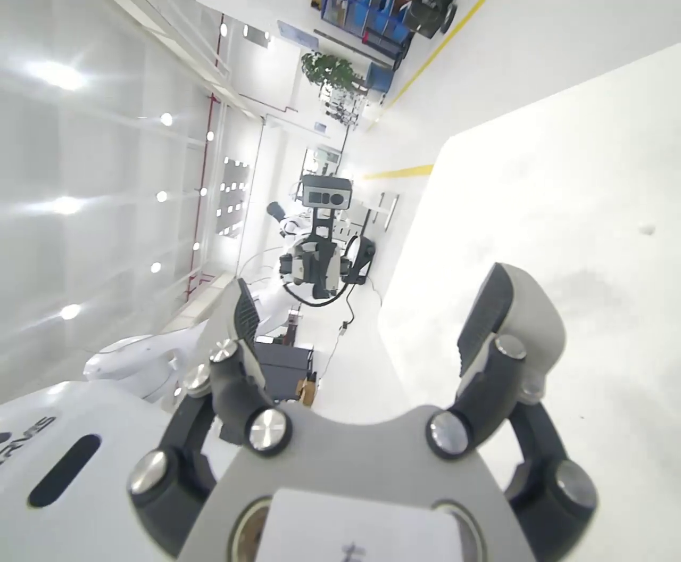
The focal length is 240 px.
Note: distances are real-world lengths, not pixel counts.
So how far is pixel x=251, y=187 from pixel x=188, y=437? 866 cm
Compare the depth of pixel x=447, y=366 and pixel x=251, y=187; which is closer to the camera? Pixel x=447, y=366
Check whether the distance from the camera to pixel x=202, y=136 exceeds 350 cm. Yes
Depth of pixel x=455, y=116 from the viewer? 205 cm
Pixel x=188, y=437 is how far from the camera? 7 cm
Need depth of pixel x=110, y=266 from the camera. 476 cm
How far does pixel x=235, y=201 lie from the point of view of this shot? 762 cm
